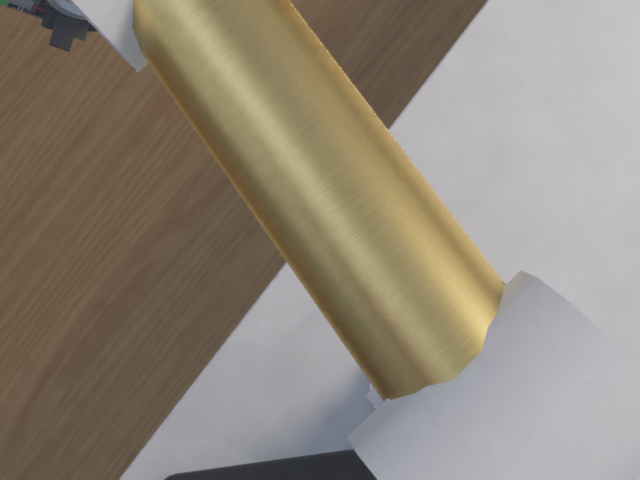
Say the depth of the surface at 63,183. Answer in centimeters. Don't use digits. Answer: One hundred seventy-six centimetres
Which of the surface at 552,335 and the surface at 100,421 is at the greater distance from the camera? Answer: The surface at 100,421
Where along the depth axis is the surface at 283,479, counting from the camera, in centimeters? Don't use digits. Answer: One hundred six centimetres
Is the surface at 148,379 nearer the camera than the surface at 449,417, or is it the reverse? Answer: The surface at 449,417
Quick sanity check: the surface at 247,472 more than 200 centimetres out from the camera? Answer: No
